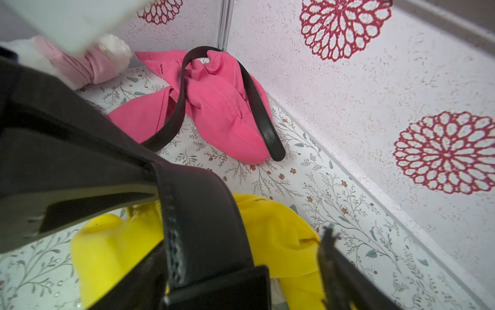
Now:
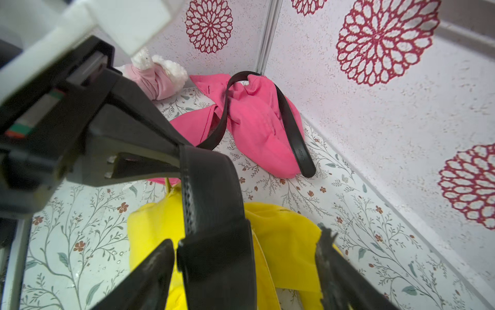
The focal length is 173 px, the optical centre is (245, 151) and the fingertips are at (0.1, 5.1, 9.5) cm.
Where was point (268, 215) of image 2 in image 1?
[245, 207]
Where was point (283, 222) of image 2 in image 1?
[261, 212]
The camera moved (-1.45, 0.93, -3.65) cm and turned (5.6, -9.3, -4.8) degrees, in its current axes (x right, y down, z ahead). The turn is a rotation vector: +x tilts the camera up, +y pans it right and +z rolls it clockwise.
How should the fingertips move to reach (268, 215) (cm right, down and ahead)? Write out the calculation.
Match in image 1: (245, 207)
Lens distortion: small, but non-square pixels can throw off triangulation
Estimated depth: about 32.6 cm
Right of the camera: about 4.3 cm
Down from the camera: about 11.1 cm
Offset = (right, down, depth) - fingertips = (4.3, 11.1, 32.6) - (0.1, 5.1, 9.5) = (4.2, 6.0, 23.1) cm
If I closed now, would that point be between the fingertips? no
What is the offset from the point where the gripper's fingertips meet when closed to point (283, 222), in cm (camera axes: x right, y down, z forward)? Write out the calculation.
Match in image 1: (261, 212)
Lens distortion: small, but non-square pixels can throw off triangulation
Estimated depth: about 31.0 cm
Right of the camera: about 6.8 cm
Down from the camera: about 11.7 cm
Offset = (right, down, depth) - fingertips = (6.8, 11.7, 31.0) - (0.1, 5.1, 9.5) = (6.7, 6.6, 21.5) cm
If I closed now, would that point be between the fingertips? no
